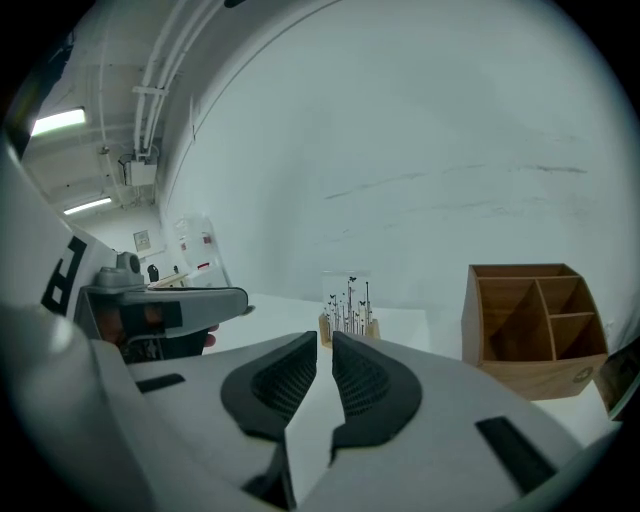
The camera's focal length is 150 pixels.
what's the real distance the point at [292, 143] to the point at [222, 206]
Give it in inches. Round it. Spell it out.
twenty-eight inches
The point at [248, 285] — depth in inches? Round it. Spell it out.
forty inches
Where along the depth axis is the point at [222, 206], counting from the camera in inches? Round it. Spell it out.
thirty-six inches
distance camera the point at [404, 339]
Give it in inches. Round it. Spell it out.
ten inches
